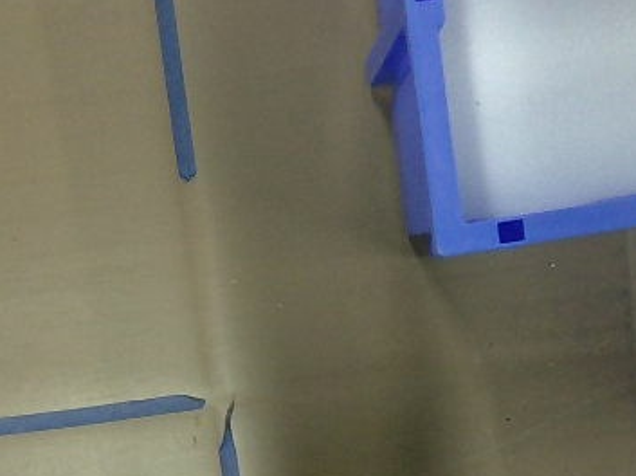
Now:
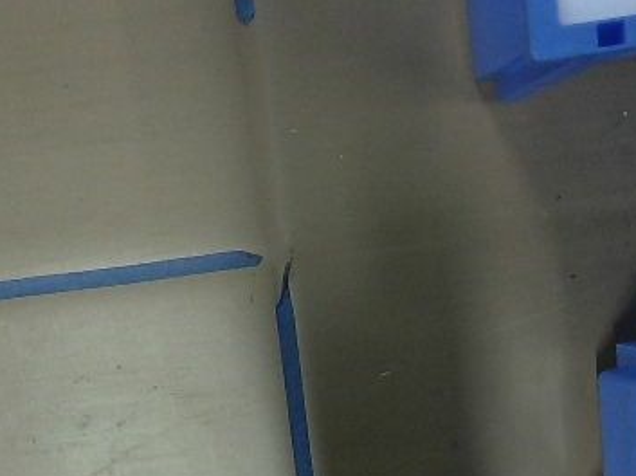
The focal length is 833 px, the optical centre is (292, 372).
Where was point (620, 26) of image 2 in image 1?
[520, 224]
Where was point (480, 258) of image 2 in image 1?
[417, 402]
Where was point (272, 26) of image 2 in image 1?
[214, 184]
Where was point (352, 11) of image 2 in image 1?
[290, 171]
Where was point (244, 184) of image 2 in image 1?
[187, 332]
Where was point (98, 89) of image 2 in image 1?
[46, 243]
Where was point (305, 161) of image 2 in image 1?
[246, 310]
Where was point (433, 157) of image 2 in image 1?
[369, 306]
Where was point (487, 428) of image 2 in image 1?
out of view
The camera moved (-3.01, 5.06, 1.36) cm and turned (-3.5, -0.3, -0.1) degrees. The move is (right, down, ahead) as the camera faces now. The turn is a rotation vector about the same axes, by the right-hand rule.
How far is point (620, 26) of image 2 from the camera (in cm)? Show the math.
Match in image 1: (520, 224)
Lens distortion: small
With the camera's turn undone = (520, 224) rotated by (3.5, 0.3, 0.1) degrees = (528, 171)
Parallax in y = 171 - 26 = 145 px
Pixels from centre = 171 - 372 = -201 px
Depth = (focal length * move down - pixels from centre * move ahead) / parallax = (833 * 5.06 - (-201) * 1.36) / 145 = (4214.98 - (-273.36)) / 145 = 4488.34 / 145 = 31.0 cm
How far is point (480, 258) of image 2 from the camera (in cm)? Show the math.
Match in image 1: (417, 402)
Lens distortion: small
With the camera's turn undone = (417, 402) rotated by (3.5, 0.3, 0.1) degrees = (421, 351)
Parallax in y = 351 - 258 = 93 px
Pixels from centre = 351 - 372 = -21 px
Depth = (focal length * move down - pixels from centre * move ahead) / parallax = (833 * 5.06 - (-21) * 1.36) / 93 = (4214.98 - (-28.56)) / 93 = 4243.54 / 93 = 45.6 cm
